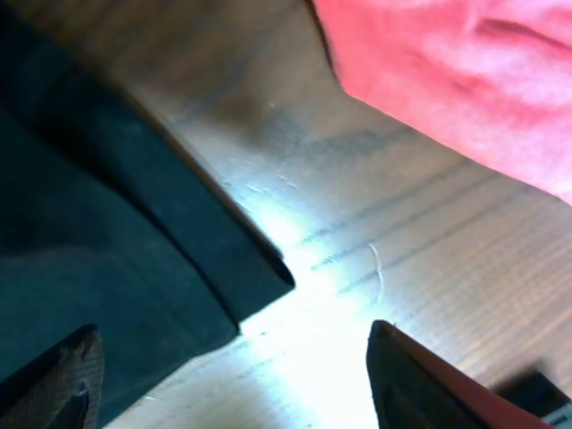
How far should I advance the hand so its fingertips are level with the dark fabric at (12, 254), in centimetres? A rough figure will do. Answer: 4 cm
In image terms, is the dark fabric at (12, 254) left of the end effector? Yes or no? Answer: Yes
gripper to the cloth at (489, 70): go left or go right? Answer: Right
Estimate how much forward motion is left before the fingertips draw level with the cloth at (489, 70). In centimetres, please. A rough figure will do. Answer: 6 cm
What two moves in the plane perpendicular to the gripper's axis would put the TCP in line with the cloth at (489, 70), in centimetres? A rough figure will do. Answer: 8 cm to the right / 6 cm up
